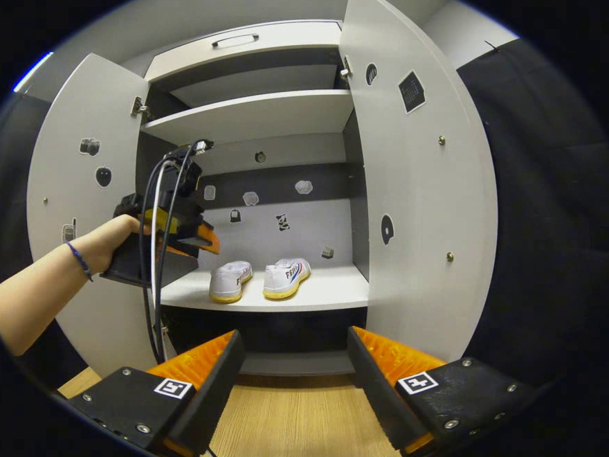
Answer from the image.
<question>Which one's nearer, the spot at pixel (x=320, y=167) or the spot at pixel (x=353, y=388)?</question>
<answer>The spot at pixel (x=353, y=388).</answer>
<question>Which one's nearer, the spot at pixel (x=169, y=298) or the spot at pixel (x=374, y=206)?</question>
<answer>The spot at pixel (x=374, y=206).</answer>
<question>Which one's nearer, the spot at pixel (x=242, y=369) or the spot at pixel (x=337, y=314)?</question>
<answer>The spot at pixel (x=242, y=369).</answer>
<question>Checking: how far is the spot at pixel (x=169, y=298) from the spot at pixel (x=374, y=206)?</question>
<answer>47.0 cm.</answer>
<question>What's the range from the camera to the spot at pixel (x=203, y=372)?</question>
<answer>8.5 cm.</answer>
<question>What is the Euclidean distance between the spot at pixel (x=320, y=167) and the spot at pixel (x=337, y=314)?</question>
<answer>53.1 cm.</answer>
